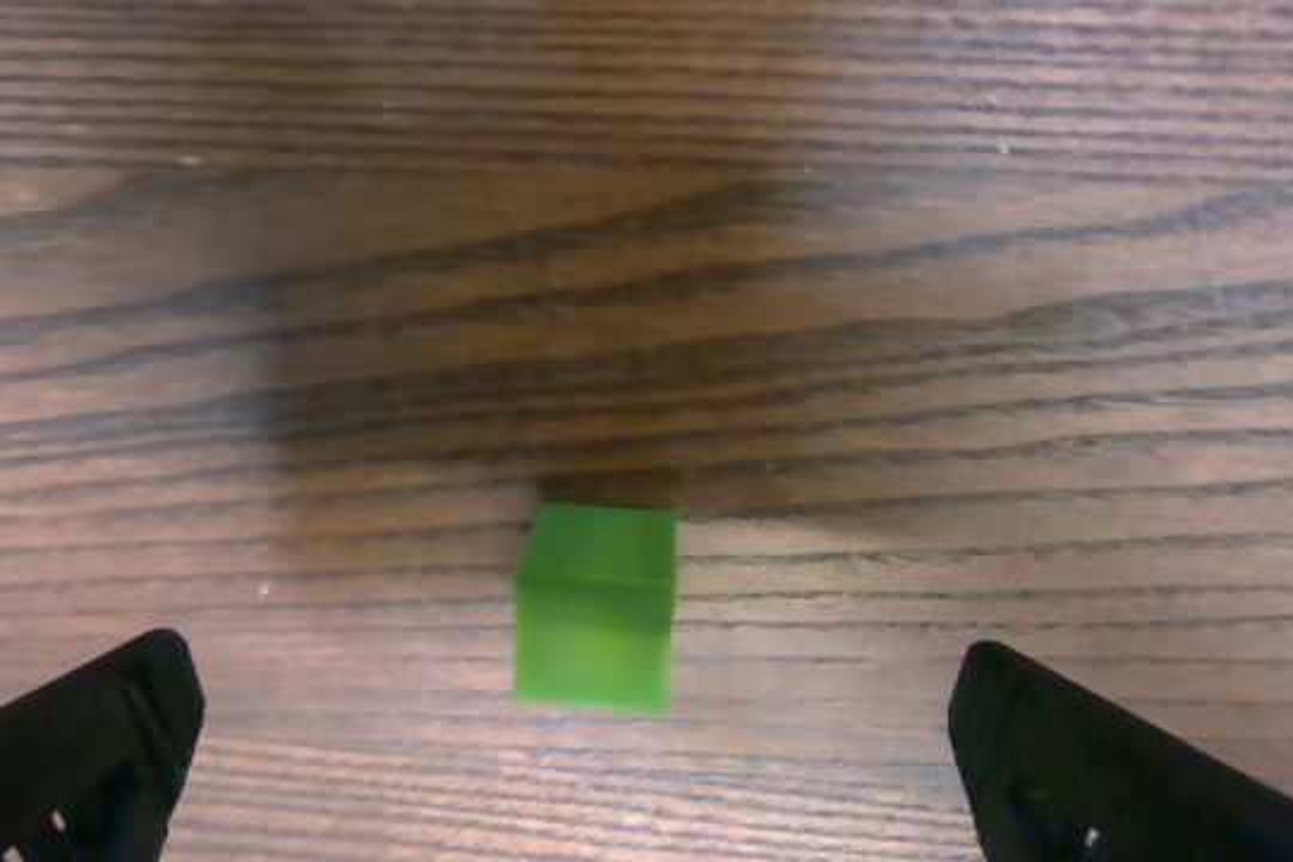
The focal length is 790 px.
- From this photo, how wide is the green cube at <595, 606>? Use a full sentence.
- The estimated width of the green cube at <595, 606> is 25 mm.
